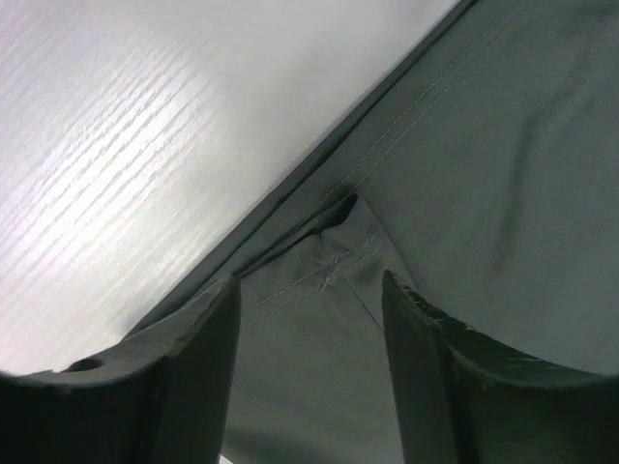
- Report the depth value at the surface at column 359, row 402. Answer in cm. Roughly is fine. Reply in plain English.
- Approximately 22 centimeters.
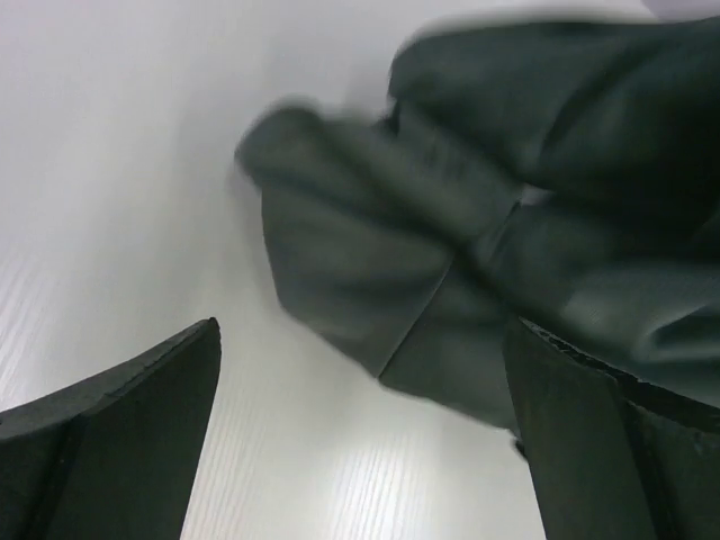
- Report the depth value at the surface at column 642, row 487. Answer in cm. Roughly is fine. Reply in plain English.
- Approximately 7 centimeters.
